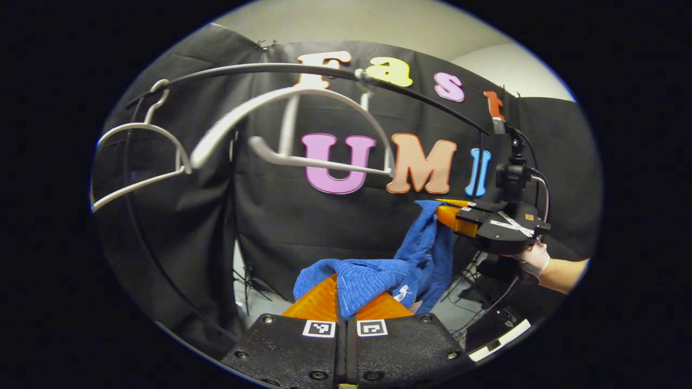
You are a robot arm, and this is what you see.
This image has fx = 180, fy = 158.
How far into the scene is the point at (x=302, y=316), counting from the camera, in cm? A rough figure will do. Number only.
7
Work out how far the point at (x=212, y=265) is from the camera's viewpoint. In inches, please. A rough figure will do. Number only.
21
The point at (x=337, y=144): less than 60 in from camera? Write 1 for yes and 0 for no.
1
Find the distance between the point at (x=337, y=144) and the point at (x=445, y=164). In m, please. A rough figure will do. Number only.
0.53
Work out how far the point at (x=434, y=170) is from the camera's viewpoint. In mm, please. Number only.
739
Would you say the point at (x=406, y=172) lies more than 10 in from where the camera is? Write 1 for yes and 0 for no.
1
